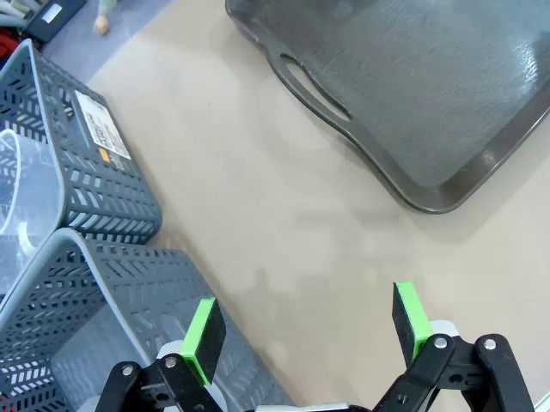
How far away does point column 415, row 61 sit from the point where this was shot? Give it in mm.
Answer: Roughly 234 millimeters
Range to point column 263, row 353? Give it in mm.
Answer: Roughly 247 millimeters
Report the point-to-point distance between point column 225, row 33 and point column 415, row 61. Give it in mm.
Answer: Roughly 190 millimeters
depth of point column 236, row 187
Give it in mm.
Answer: Roughly 266 millimeters
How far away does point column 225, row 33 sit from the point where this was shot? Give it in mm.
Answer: Roughly 286 millimeters
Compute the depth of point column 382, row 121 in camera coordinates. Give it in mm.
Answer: Roughly 238 millimeters
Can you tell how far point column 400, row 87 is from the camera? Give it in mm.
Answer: Roughly 236 millimeters
